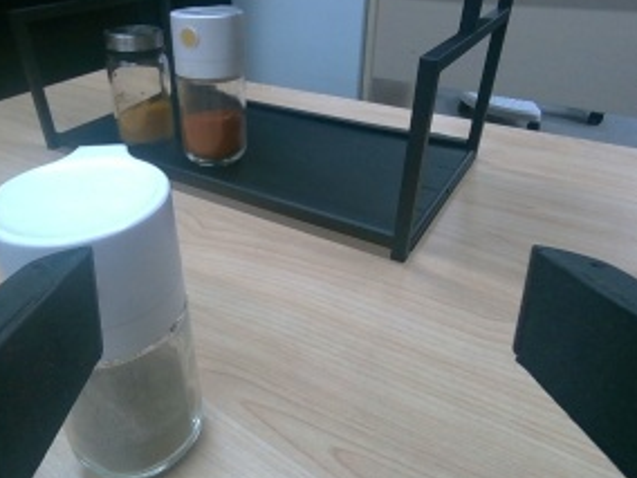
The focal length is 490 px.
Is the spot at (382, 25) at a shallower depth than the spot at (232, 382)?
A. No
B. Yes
A
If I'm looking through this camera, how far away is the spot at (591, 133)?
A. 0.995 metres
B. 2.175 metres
B
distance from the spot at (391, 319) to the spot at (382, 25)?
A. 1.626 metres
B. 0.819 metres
A
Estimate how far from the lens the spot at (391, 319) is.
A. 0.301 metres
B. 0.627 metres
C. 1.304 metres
A
